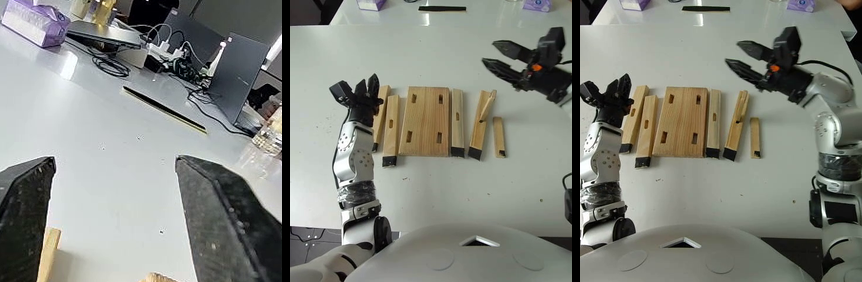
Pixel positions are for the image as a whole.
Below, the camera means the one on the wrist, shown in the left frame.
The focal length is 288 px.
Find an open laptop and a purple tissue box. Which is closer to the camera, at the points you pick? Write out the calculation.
Open laptop: at (235, 74), depth ≈ 92.7 cm
Purple tissue box: at (36, 21), depth ≈ 56.7 cm
Compare the depths: 56.7 < 92.7
Answer: purple tissue box
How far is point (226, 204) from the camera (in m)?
0.063
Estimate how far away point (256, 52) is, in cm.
82.6
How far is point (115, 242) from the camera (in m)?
0.236
